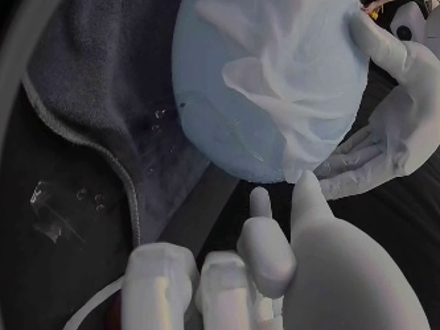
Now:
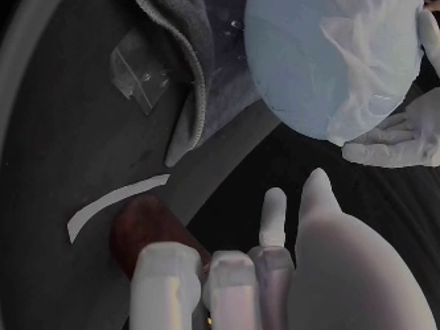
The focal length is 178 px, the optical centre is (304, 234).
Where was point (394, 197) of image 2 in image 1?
[382, 193]
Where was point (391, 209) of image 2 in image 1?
[382, 206]
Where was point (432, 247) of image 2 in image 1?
[430, 228]
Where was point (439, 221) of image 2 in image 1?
[431, 200]
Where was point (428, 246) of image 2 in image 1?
[426, 228]
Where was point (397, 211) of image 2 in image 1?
[388, 207]
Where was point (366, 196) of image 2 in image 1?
[355, 202]
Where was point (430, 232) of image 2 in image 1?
[425, 215]
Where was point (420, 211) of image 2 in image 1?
[411, 198]
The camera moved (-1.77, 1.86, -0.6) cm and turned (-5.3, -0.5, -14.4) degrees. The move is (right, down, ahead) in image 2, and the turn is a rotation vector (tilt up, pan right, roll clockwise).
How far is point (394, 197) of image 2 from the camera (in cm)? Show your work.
Same point in image 1: (382, 193)
Lens distortion: too large to triangulate
Depth by eye ≈ 102.8 cm
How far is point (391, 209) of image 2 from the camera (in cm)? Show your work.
Same point in image 1: (382, 206)
Lens distortion: too large to triangulate
Depth by eye ≈ 99.4 cm
